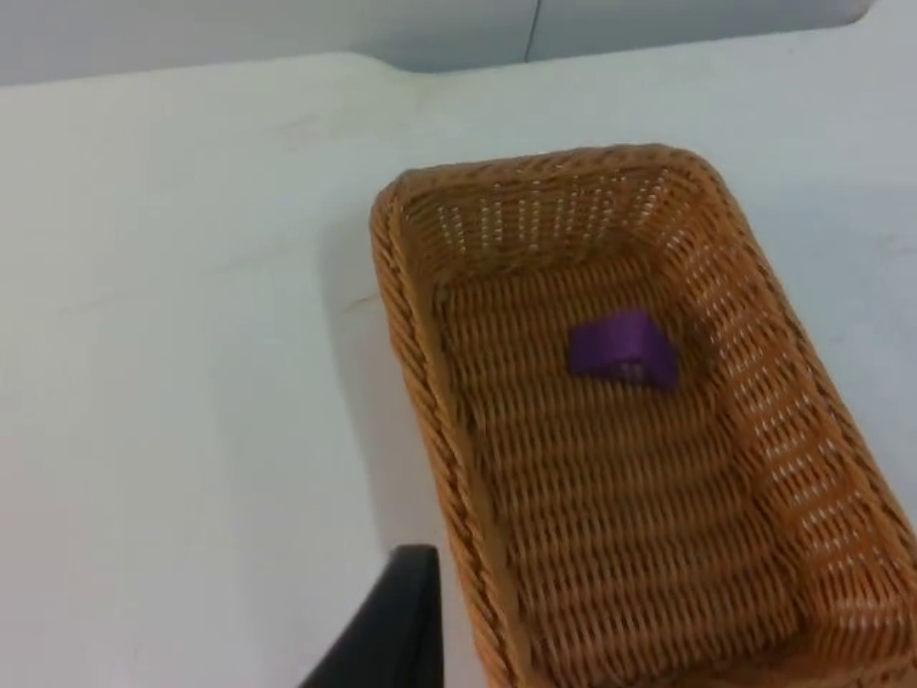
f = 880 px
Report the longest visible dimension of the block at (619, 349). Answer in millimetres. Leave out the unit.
63

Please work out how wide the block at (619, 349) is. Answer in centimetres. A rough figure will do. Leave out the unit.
4

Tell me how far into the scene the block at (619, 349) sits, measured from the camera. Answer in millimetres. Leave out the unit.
463

